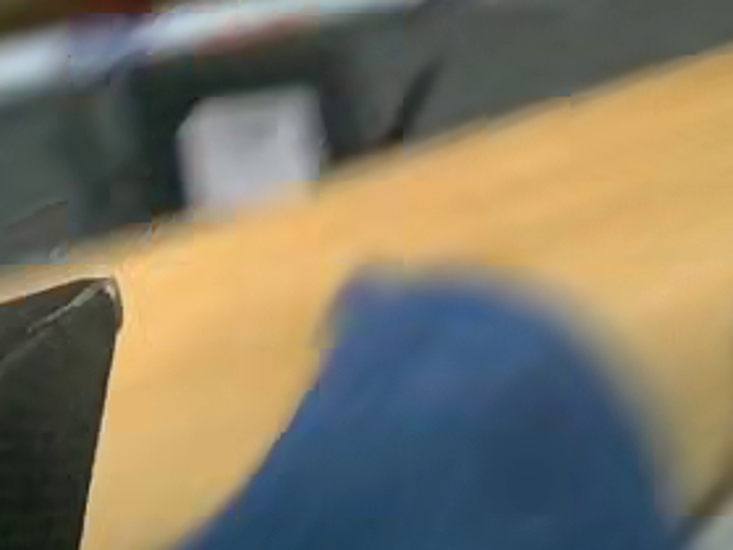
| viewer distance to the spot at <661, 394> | 18.2 cm |
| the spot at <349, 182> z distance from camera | 20.1 cm |
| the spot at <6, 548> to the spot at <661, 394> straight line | 13.2 cm |
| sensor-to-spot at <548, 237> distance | 19.8 cm |
